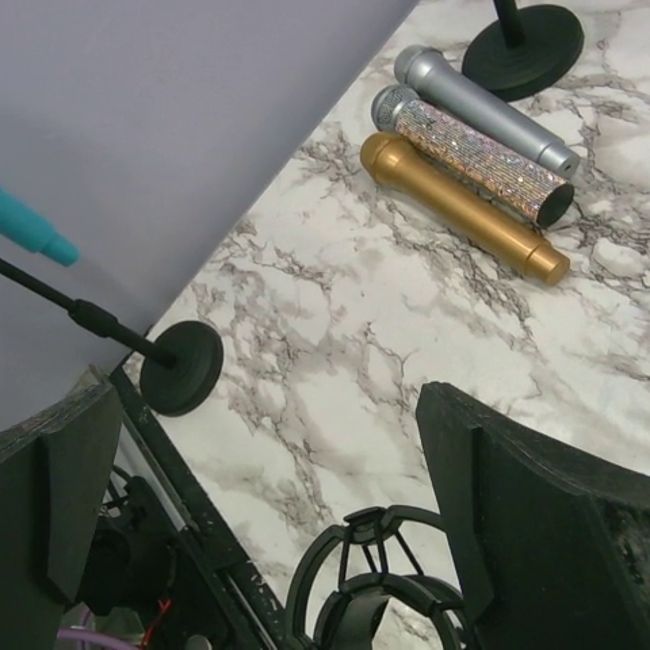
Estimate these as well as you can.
the gold mic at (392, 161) side relative to gripper (left/right): Right
the gold mic depth value: 49.2 cm
